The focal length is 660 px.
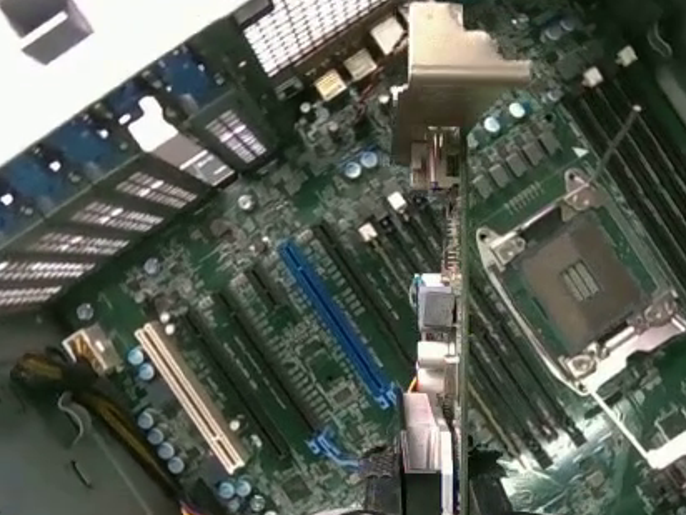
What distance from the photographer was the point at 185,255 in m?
0.342

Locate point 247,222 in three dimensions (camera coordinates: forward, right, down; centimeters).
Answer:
(34.1, -4.8, -1.8)

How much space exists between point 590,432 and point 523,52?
19.9cm

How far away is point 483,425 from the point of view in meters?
0.328

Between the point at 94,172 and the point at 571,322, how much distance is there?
0.757 feet

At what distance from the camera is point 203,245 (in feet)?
1.121

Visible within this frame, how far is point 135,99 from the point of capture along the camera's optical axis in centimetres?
23.2

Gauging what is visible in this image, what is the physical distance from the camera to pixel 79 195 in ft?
0.780

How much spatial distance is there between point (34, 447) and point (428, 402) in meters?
0.190

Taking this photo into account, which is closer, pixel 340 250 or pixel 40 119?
pixel 40 119

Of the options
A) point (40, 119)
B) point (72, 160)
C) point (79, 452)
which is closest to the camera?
point (40, 119)

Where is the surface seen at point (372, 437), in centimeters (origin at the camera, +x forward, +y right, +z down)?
(33.2, 1.5, 9.2)

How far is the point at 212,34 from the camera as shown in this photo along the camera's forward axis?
228mm

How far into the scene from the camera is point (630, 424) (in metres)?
0.325

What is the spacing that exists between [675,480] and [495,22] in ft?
0.821

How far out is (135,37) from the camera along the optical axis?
0.194 meters

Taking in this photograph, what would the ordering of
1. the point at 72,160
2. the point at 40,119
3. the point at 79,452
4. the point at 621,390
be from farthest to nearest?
1. the point at 621,390
2. the point at 79,452
3. the point at 72,160
4. the point at 40,119

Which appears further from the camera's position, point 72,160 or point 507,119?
point 507,119

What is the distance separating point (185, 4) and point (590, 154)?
8.72 inches

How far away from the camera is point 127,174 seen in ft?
0.806

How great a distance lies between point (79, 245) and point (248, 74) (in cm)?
10.3

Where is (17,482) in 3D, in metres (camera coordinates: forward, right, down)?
(0.249, -0.121, 0.084)

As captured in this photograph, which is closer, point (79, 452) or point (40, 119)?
point (40, 119)
